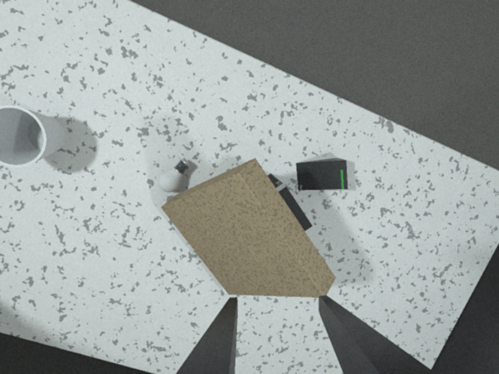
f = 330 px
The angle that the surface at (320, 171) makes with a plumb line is 62 degrees.
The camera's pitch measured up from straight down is 12 degrees.
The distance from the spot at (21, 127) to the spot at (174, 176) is 210 millimetres.
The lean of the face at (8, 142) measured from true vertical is 8 degrees.
